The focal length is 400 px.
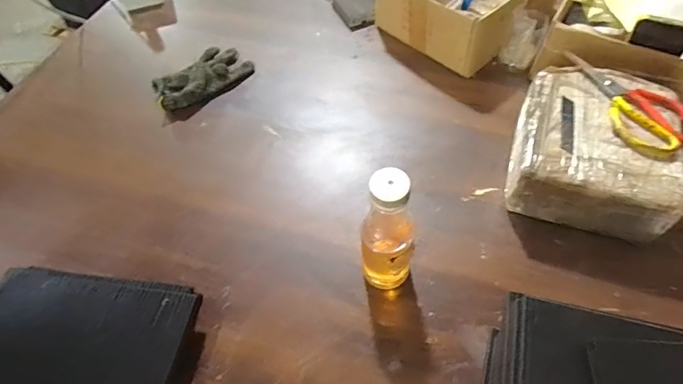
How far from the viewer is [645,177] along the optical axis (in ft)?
1.571

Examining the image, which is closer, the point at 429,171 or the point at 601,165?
the point at 601,165

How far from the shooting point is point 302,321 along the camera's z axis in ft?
1.712

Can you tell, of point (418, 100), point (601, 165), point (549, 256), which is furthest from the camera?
point (418, 100)

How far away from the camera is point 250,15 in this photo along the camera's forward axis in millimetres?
890

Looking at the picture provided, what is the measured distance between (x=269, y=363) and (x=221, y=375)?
0.188 ft

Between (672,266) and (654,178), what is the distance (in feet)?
0.438

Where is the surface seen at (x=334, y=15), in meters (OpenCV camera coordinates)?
(-0.013, -0.374, 0.844)

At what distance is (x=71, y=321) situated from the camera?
0.506 meters

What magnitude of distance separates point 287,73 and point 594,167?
1.770ft

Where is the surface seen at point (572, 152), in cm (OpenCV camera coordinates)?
(30.0, -5.1, 50.7)

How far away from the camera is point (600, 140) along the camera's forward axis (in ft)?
1.683

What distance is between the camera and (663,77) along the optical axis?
56.0 centimetres

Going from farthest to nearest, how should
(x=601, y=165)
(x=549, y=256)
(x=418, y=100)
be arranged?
(x=418, y=100), (x=549, y=256), (x=601, y=165)

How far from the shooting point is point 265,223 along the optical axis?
1.989ft

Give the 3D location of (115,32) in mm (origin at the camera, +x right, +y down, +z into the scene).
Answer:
(-463, -329, 847)

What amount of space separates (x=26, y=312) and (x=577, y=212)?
70.6 cm

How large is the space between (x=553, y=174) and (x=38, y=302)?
0.660 metres

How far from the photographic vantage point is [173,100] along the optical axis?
2.301ft

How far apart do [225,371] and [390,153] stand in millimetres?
388

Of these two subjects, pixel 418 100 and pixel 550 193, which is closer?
pixel 550 193

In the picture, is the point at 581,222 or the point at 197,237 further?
the point at 197,237

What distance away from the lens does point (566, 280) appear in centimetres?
52.1
